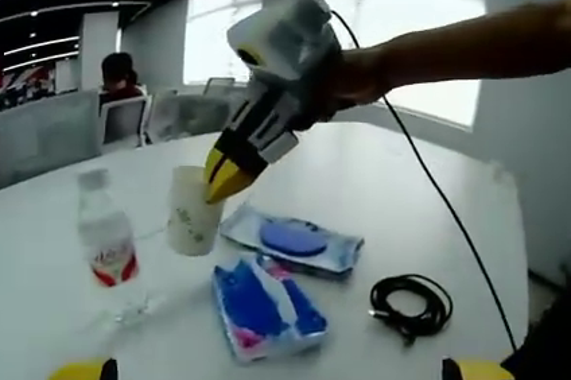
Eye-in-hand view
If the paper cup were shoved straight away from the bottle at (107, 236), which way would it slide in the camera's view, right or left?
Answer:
Right
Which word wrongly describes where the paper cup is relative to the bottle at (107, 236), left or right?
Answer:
Left
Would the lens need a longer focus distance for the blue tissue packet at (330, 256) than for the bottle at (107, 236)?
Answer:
Yes
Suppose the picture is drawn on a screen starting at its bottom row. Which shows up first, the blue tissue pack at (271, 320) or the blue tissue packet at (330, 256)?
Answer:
The blue tissue pack
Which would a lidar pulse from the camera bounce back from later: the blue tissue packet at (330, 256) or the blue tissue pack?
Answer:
The blue tissue packet
